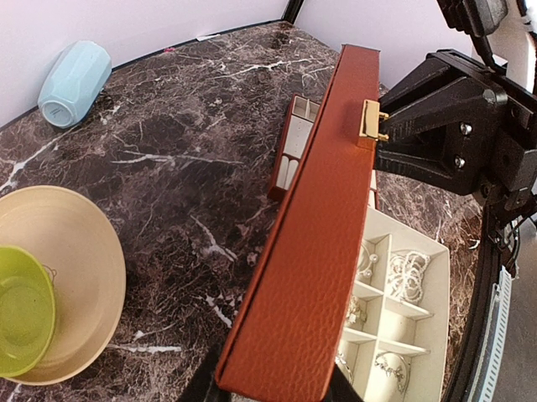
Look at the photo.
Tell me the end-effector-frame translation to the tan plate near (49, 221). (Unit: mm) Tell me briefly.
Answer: It's 228mm left, 32mm down and 153mm forward in the gripper's frame.
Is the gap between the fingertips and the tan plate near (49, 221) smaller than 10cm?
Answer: No
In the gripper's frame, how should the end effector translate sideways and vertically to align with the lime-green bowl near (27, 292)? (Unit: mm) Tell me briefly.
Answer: Move the gripper 223mm left and 71mm down.
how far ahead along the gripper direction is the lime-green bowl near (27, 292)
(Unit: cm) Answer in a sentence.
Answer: Measured along the approach axis, the fingertips are short of the lime-green bowl near (27, 292) by 8.3cm.
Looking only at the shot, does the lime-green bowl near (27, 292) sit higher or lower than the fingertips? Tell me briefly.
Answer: In the shot, the lime-green bowl near (27, 292) appears higher than the fingertips.
